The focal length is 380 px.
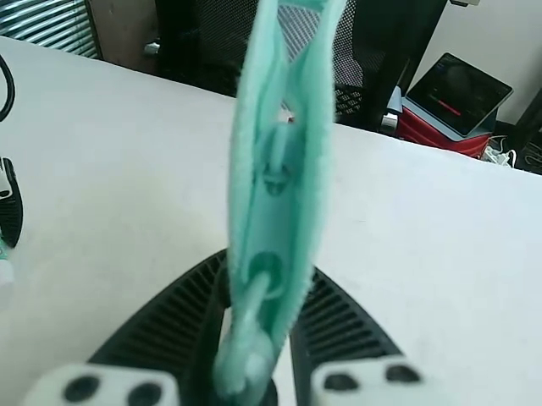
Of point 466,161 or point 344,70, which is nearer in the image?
point 466,161

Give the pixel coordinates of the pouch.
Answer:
[280,110]

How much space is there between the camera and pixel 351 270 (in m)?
0.313

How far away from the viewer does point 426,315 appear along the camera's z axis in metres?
0.294

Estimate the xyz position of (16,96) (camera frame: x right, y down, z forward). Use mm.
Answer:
(-274, -111, 397)

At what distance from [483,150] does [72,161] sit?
1406mm

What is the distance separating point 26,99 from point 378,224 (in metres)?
0.380

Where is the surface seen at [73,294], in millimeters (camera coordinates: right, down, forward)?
(-137, 61, 255)

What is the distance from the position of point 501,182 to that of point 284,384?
36.5cm

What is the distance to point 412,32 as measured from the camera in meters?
0.612

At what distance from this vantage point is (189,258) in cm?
29.2

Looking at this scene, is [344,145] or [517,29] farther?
[517,29]

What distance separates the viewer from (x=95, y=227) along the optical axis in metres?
0.297

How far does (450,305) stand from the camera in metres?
0.305

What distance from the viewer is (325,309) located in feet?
0.344

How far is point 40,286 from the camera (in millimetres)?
255

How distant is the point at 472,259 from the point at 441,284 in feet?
0.172
